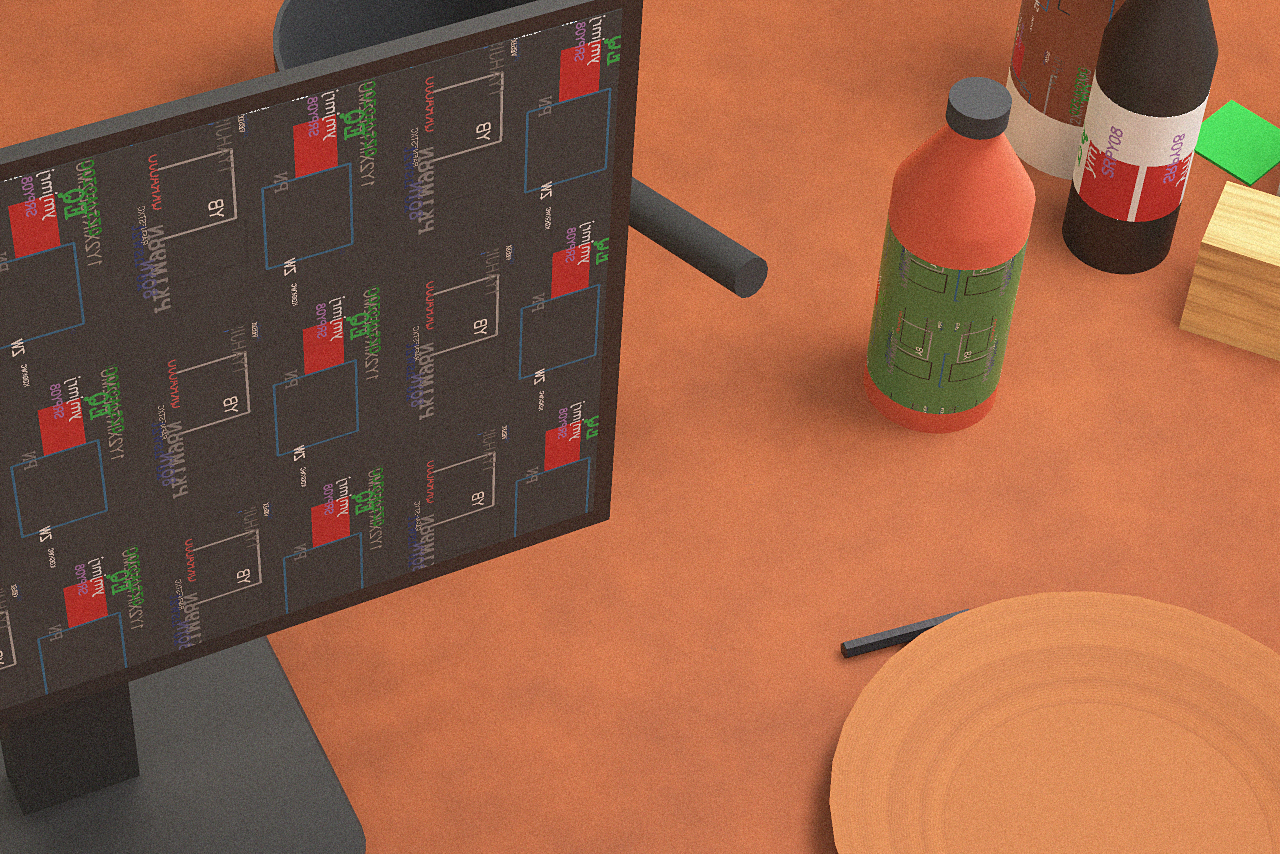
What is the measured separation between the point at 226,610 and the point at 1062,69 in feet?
1.942

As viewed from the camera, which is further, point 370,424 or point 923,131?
point 923,131

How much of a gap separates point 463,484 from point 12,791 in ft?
0.841

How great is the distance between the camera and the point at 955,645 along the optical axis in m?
1.470

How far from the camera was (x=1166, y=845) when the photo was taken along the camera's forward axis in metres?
1.415

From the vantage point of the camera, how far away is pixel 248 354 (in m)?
1.223

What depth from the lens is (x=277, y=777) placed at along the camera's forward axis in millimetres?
1409

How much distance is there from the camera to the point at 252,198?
3.813 ft

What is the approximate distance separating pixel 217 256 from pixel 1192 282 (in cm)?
63.2

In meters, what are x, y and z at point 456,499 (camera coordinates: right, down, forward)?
(-0.081, 0.032, 1.350)

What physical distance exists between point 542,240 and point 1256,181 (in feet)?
2.001

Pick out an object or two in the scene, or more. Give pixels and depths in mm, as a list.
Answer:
- bottle [950,268]: 1495 mm

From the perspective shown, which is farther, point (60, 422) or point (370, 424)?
point (370, 424)

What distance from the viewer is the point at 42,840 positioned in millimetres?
1380

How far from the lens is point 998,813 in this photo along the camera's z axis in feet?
4.668

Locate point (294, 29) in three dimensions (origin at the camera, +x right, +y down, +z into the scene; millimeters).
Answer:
(-186, -214, 1659)

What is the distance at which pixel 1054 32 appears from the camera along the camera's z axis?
5.417 ft

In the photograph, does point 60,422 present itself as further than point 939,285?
No
